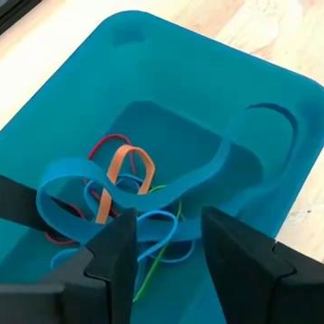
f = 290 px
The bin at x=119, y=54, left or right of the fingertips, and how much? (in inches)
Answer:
0.9 inches to the left.
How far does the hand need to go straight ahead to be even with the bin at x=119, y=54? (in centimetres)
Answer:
9.2 centimetres.
